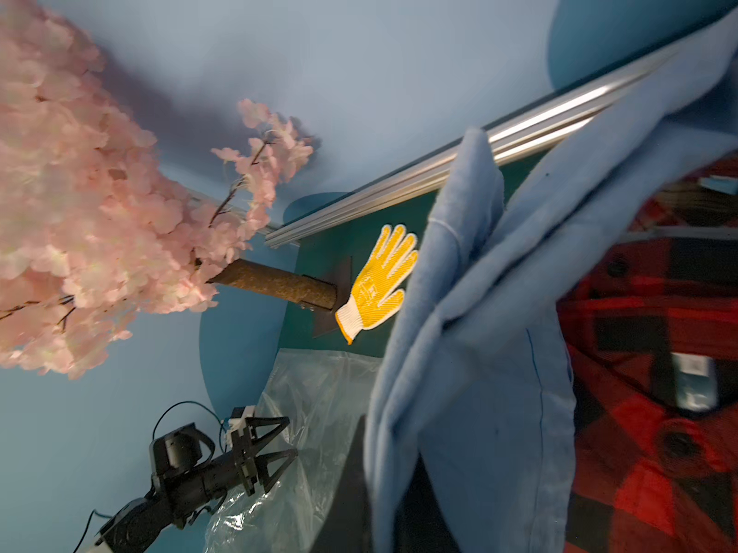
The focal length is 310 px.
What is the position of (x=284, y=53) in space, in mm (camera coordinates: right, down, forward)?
(-98, -242, 353)

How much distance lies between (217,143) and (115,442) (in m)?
0.668

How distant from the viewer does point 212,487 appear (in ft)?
1.818

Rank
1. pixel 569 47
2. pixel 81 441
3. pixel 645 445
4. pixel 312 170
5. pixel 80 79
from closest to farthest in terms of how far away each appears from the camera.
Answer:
pixel 645 445 → pixel 569 47 → pixel 80 79 → pixel 312 170 → pixel 81 441

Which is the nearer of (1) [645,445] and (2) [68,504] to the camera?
(1) [645,445]

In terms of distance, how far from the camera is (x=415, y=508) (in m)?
0.063

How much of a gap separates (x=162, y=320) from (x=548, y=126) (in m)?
0.867

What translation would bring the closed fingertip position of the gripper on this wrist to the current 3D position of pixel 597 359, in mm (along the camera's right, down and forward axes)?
(154, 6, 114)

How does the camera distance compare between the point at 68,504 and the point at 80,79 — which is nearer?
the point at 80,79

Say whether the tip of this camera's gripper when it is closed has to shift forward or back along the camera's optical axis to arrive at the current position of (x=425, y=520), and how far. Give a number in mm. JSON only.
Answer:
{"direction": "back", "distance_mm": 36}

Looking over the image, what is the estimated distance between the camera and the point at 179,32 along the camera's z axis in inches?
13.82

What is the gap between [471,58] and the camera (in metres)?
0.317

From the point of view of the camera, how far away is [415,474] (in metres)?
0.071

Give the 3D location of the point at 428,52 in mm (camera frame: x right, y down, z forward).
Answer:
(64, -222, 320)

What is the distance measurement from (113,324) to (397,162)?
0.465 metres

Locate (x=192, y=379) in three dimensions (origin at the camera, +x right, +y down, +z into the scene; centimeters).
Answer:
(-45.1, 24.4, 81.3)

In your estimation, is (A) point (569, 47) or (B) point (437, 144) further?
(B) point (437, 144)

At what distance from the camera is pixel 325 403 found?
60.7cm

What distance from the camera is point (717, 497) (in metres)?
0.159

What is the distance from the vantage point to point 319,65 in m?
0.360

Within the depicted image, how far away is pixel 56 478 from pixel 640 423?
986 mm

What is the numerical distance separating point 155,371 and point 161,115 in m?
0.558

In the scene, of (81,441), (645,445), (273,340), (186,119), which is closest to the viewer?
(645,445)

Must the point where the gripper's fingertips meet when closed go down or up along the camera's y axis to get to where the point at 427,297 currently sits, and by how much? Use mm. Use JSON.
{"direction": "up", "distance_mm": 42}

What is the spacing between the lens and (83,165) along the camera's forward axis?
37.3 centimetres

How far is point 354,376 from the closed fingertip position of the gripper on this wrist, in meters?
0.488

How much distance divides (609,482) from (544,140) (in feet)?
0.947
